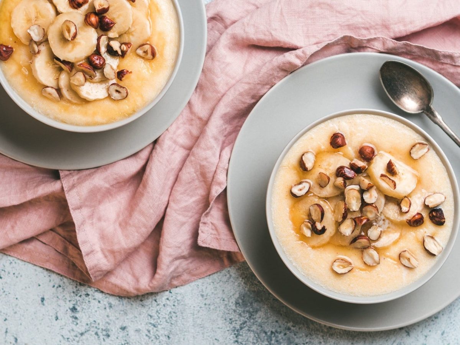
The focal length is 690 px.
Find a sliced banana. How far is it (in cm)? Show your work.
Position in the image: (398, 179)
Edges: (372, 163), (413, 189)
Size in pixels = √((413 - 372)² + (189 - 163)²) = 49 px
Actual size ≈ 3.6 cm
Depth = focal length × actual size / size in pixels = 690 × 3.6 / 49 = 50.7 cm
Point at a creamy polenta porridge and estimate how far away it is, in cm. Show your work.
Position in the image: (363, 205)
Edges: (294, 144), (430, 267)
Size in pixels = √((430 - 294)² + (267 - 144)²) = 183 px
Actual size ≈ 13.4 cm
Depth = focal length × actual size / size in pixels = 690 × 13.4 / 183 = 50.5 cm
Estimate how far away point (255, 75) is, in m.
0.571
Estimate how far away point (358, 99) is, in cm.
55.7
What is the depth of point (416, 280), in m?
0.501
